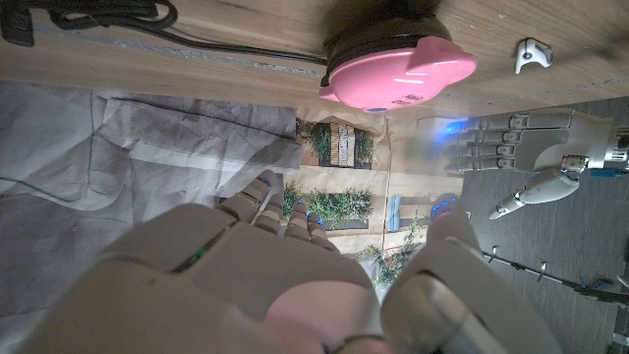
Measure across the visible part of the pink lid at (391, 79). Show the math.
Physical size ≈ 14.4 cm
Endpoints: (328, 99), (471, 55)
Size in pixels = sqrt((471 - 328)^2 + (99 - 55)^2) = 150 px
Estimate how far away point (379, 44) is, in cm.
17.4
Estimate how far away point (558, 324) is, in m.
1.480
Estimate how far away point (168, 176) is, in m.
0.500
